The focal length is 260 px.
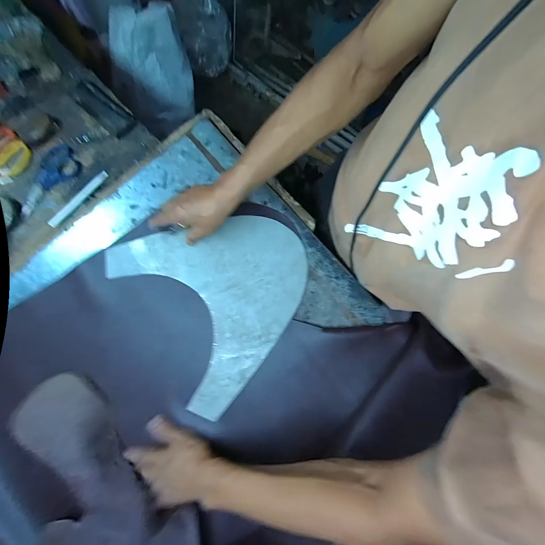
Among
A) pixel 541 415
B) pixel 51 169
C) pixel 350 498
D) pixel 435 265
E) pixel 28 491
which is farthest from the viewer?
pixel 51 169

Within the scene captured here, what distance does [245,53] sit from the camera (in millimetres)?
1437

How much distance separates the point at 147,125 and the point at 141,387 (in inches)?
40.21

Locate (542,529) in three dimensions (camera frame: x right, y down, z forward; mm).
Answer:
(162, 154, 158)

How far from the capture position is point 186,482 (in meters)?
0.36

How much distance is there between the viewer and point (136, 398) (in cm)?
44.2

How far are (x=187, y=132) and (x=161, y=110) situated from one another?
2.354 ft

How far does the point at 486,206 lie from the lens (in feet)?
0.60

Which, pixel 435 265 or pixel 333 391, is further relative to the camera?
pixel 333 391

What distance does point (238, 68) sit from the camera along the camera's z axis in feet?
4.80

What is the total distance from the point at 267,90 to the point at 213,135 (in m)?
1.28

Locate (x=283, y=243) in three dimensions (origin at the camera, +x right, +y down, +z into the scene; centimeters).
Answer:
(2.1, -5.5, 49.0)

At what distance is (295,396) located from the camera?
1.453 feet

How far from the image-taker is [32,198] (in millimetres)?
507

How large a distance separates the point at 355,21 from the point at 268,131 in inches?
51.92

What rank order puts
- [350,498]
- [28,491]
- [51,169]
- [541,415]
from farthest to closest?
[51,169] > [28,491] > [350,498] > [541,415]

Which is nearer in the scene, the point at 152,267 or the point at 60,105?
the point at 152,267

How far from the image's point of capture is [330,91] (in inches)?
12.29

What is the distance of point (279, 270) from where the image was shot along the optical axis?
484 millimetres

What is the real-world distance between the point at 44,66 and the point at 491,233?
86.7cm

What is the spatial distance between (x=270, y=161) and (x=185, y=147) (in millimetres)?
225

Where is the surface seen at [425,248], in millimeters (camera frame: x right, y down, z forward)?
(147, -23, 254)
